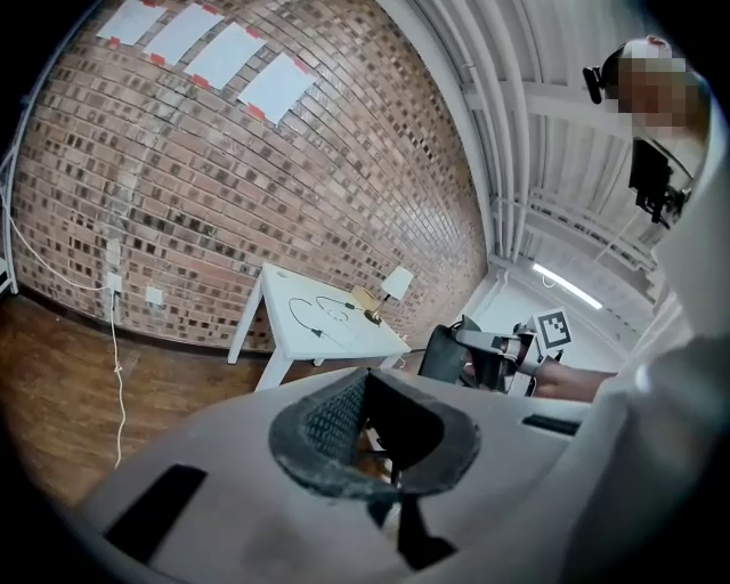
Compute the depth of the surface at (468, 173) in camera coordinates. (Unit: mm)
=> 1408 mm from the camera.
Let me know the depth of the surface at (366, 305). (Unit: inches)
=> The camera is 46.8 in from the surface at (366, 305).
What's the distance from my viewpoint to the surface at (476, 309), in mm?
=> Around 3463 mm.
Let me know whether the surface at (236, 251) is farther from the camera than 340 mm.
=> Yes
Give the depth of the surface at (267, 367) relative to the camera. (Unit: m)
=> About 0.516 m.
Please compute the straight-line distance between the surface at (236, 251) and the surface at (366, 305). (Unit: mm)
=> The distance is about 844 mm.
